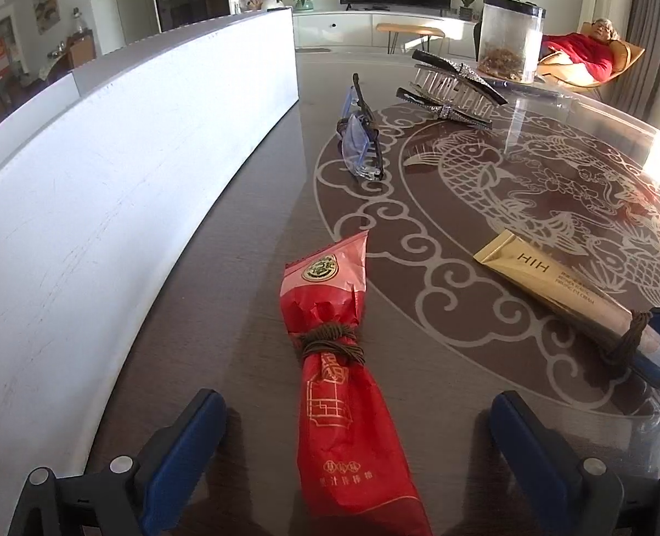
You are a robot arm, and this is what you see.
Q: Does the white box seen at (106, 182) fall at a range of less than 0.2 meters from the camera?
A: Yes
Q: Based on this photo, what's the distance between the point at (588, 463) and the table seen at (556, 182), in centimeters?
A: 22 centimeters
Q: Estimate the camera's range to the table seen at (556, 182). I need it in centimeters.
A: 21 centimeters
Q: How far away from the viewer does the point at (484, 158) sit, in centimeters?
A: 22 centimeters
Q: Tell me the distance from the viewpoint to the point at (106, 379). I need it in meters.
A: 0.12 meters
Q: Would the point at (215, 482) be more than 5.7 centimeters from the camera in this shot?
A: Yes
